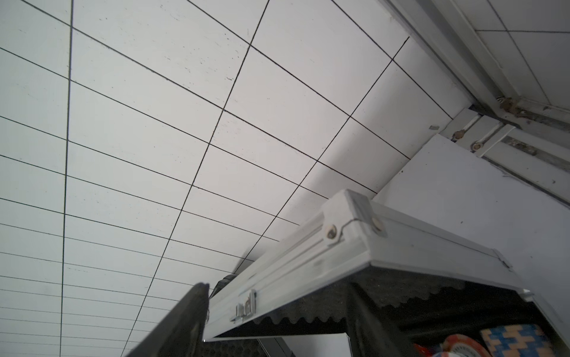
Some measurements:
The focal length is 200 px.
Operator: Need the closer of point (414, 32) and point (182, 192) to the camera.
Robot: point (414, 32)
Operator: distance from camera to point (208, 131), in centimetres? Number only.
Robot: 27.6
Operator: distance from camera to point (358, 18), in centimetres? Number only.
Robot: 23.0
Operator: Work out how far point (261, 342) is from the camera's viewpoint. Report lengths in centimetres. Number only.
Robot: 32.4
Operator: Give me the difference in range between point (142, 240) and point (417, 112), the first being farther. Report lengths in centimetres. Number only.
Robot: 8.2
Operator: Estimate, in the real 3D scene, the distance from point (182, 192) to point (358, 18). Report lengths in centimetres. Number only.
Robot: 32.8
